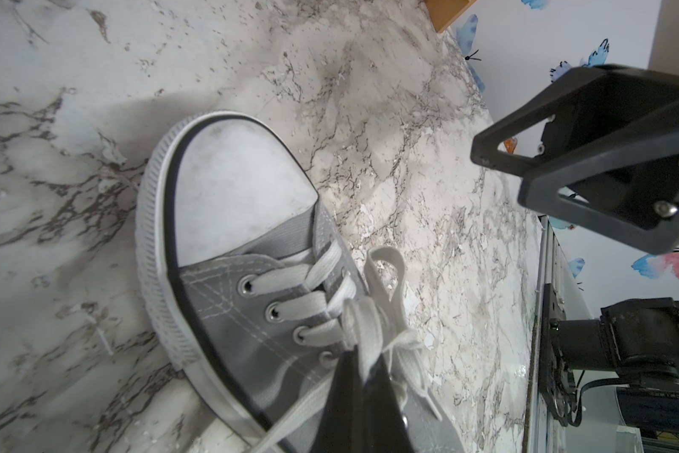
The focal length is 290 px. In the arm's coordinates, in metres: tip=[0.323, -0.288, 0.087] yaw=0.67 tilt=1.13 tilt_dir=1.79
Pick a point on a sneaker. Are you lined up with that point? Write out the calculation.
Sneaker: pixel (253, 284)
Going straight down, the gripper lands at: (290, 364)
Offset right in the picture ≈ -0.025 m
Offset up in the picture ≈ 0.026 m
Picture right, in the arm's axes = (cos(yaw), sin(yaw)) = (cos(0.67), sin(0.67)) = (0.784, 0.621)
Picture up, in the arm's axes = (-sin(yaw), cos(yaw)) = (-0.621, 0.784)
Move = offset right · picture right + offset up · picture up = -0.025 · (0.784, 0.621) + 0.026 · (-0.621, 0.784) = (-0.036, 0.005) m
New position = tip + move = (0.323, -0.288) + (-0.036, 0.005) = (0.287, -0.283) m
Distance to move = √((-0.036)² + 0.005²) = 0.036 m
Lined up (within 0.02 m)? 0.036 ≥ 0.02, so no
